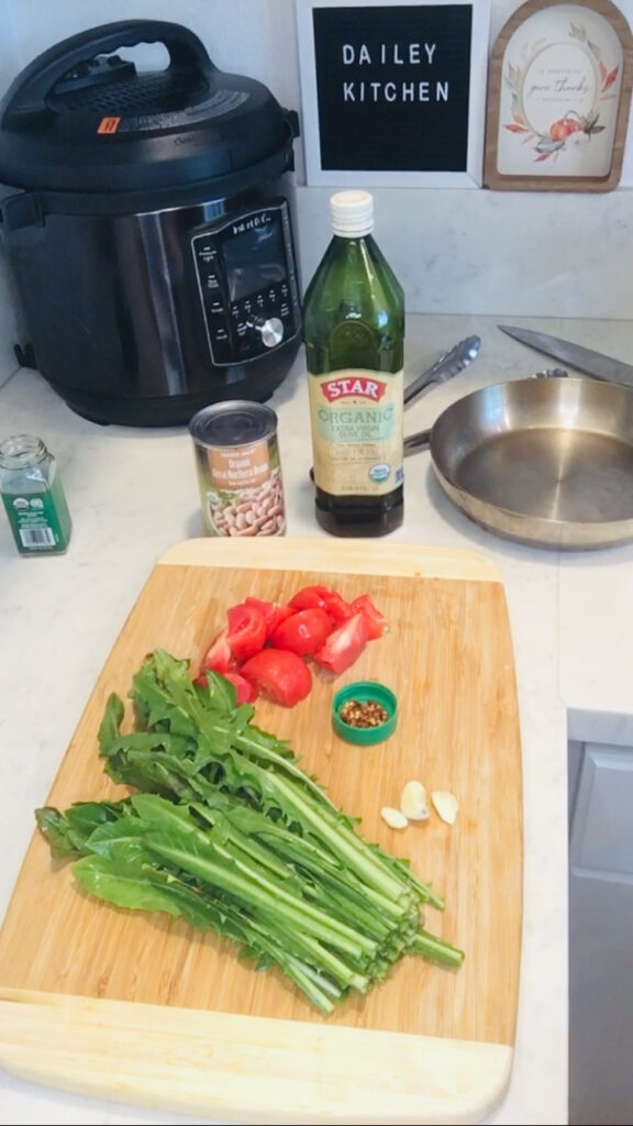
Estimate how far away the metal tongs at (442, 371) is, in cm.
110.5
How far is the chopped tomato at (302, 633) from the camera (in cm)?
76.2
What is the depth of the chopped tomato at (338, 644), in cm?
75.2
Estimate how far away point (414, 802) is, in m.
0.64
